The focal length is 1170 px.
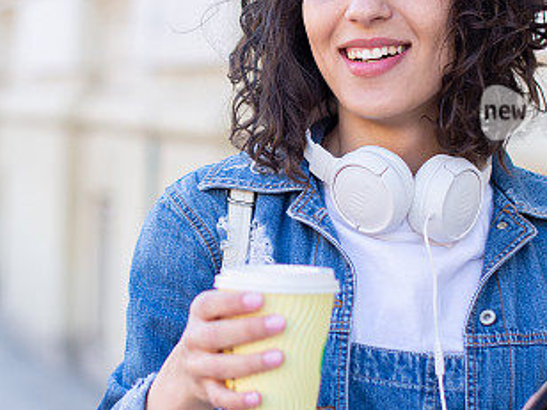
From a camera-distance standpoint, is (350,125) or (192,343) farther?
(350,125)

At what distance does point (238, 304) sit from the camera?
1.35 metres

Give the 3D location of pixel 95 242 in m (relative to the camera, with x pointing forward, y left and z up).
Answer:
(7.71, 1.18, -0.25)

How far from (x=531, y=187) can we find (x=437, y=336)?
320mm

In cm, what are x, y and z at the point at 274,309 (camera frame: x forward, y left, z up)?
(136, 0, -12)

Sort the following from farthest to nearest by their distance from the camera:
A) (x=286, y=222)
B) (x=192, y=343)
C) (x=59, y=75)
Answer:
(x=59, y=75)
(x=286, y=222)
(x=192, y=343)

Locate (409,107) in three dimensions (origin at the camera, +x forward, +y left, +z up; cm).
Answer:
(164, -19, 14)

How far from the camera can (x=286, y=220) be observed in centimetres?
165

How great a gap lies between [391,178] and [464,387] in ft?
0.98

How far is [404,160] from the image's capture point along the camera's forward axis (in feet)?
5.48

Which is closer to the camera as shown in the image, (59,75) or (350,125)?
(350,125)

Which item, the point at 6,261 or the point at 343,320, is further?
the point at 6,261

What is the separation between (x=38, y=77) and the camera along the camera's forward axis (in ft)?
27.8

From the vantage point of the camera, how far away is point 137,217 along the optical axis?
6496 millimetres

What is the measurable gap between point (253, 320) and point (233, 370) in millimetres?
65

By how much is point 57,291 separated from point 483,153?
636cm

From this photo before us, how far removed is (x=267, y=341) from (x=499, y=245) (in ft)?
1.41

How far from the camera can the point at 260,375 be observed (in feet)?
4.52

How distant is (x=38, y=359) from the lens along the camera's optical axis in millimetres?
7978

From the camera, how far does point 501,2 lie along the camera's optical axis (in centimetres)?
168

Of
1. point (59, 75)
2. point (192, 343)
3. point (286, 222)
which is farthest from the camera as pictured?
point (59, 75)

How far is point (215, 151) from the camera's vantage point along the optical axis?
5473mm

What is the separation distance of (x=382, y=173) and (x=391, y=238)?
0.41ft
